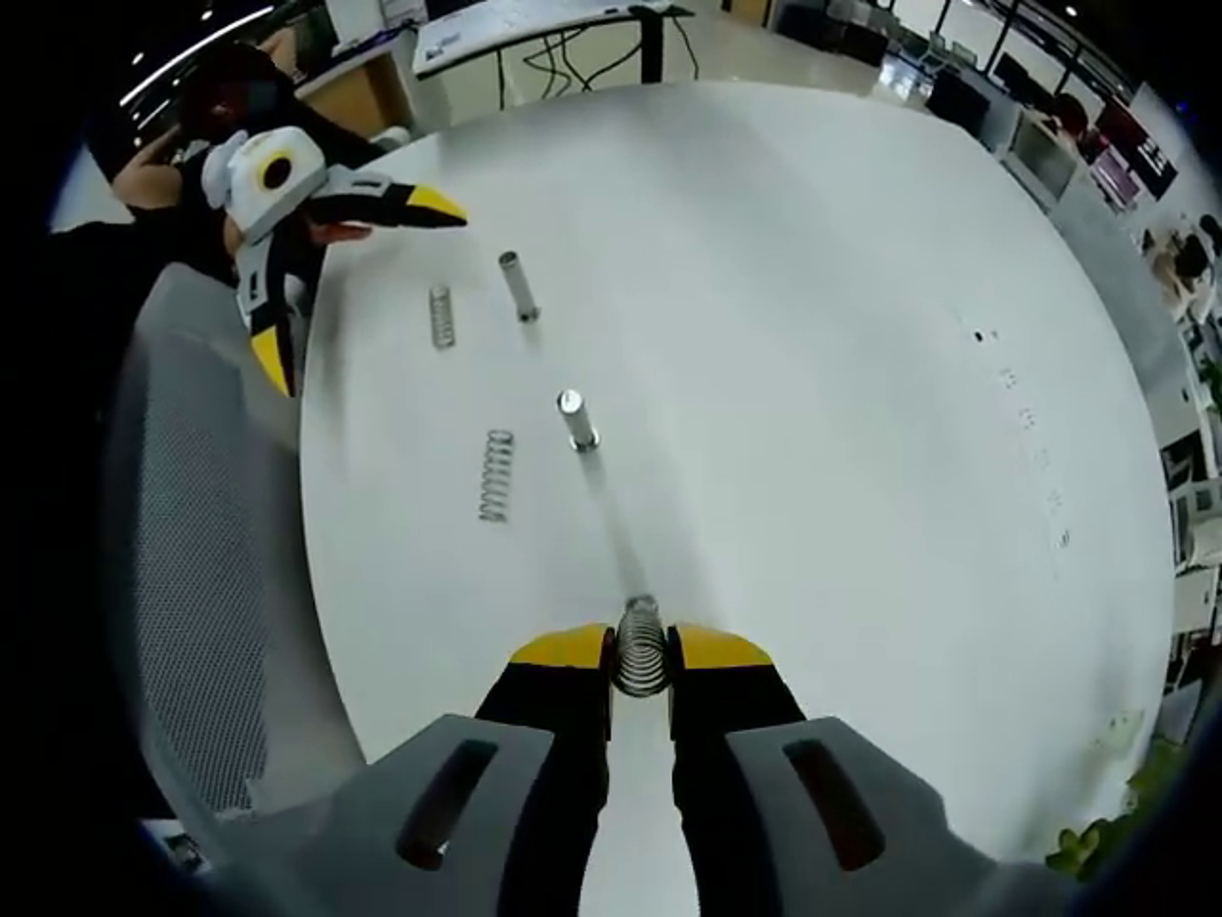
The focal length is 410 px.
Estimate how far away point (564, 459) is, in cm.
23.1
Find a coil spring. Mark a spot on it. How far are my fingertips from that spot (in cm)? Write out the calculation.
Where the fingertips would meet: at (639, 634), depth ≈ 12.5 cm
Coil spring: at (499, 444), depth ≈ 23.5 cm
Forward = object depth - fingertip depth = 23.5 - 12.5 = 11.0 cm
Right of the fingertips ≈ -8.1 cm
Down from the fingertips ≈ -6.5 cm
Distance = √(forward² + right² + down²) = √(11.0² + (-8.1)² + (-6.5)²) = 15.1 cm
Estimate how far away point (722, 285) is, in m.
0.268
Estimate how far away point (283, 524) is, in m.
0.226
